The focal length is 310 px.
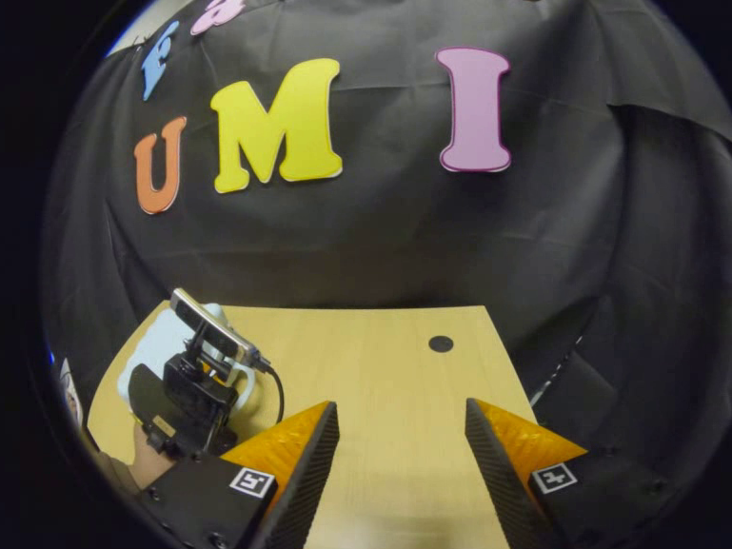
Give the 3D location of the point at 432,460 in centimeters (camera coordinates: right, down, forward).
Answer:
(9.1, 32.5, 37.0)

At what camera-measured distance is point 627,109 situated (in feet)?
1.491

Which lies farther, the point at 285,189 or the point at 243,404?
the point at 285,189

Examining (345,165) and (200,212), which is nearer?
(345,165)

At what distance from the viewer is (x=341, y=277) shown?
2.492 feet

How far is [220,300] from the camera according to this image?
2.918 feet

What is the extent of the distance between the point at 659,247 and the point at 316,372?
2.950ft

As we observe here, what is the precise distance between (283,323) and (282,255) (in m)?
0.199

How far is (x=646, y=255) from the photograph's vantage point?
52.2cm

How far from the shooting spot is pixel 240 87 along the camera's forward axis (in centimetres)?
56.7

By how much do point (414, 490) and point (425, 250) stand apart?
564mm

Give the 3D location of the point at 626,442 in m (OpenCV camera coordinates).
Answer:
(0.757, 0.594, 0.493)

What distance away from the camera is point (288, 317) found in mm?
776

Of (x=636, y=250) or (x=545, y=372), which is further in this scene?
(x=545, y=372)

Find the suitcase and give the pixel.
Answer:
[158,352]

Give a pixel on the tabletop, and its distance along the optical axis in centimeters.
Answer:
(382, 371), 57.1 centimeters

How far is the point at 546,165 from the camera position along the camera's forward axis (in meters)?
0.568

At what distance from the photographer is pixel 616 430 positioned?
552mm

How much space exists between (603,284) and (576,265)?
0.133 meters
